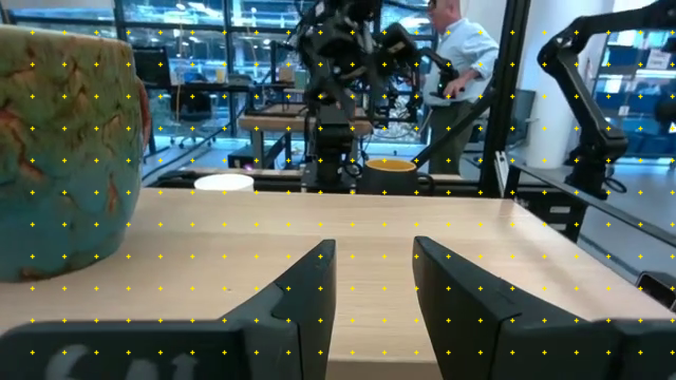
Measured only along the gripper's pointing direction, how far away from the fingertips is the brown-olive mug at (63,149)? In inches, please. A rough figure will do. 2 inches
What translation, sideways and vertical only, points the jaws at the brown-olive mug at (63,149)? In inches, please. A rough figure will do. Left by 5 inches, then up by 1 inch
